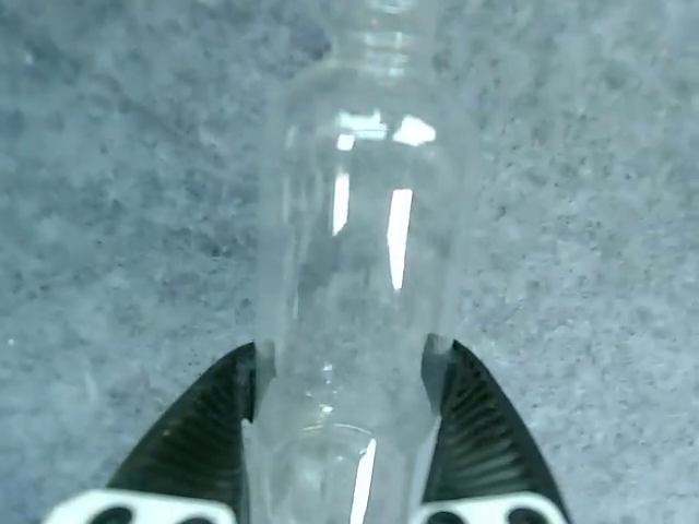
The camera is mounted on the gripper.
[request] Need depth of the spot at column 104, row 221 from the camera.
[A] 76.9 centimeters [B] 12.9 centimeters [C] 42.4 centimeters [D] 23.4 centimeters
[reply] [B]
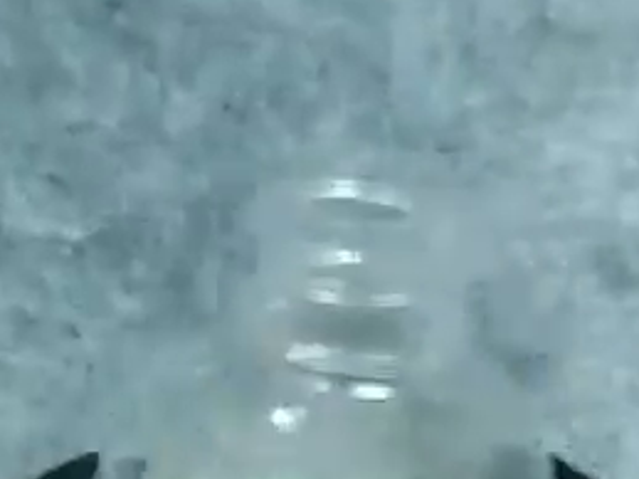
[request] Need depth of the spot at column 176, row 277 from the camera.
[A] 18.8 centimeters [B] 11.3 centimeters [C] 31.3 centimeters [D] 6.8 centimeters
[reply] [B]
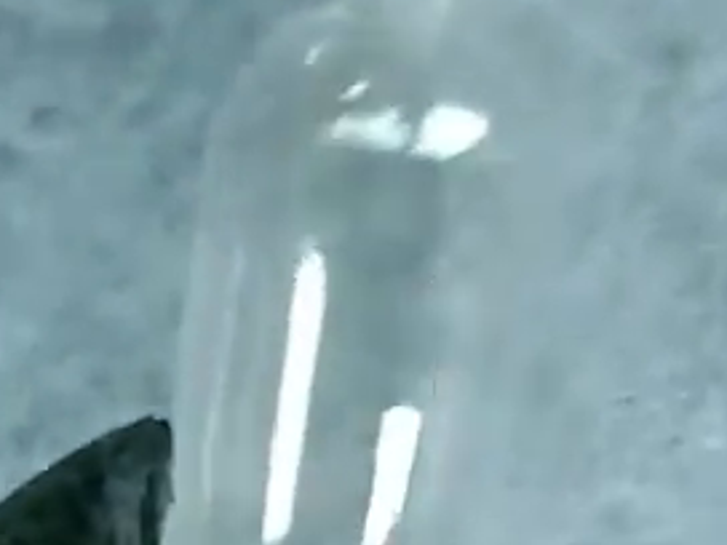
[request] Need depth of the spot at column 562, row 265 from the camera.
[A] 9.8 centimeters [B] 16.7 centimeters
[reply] [B]
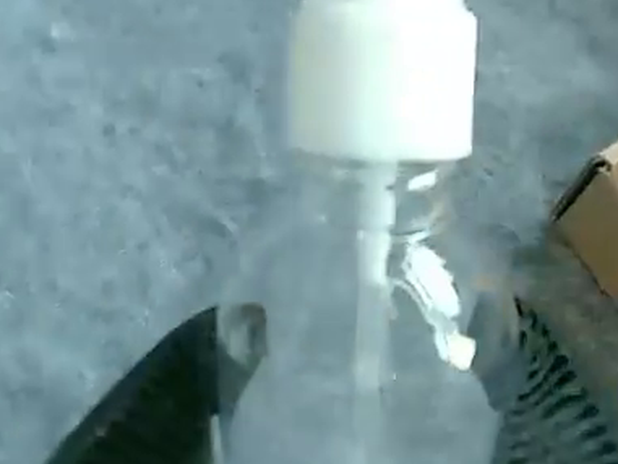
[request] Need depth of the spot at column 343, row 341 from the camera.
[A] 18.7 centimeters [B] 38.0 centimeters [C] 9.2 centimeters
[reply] [C]
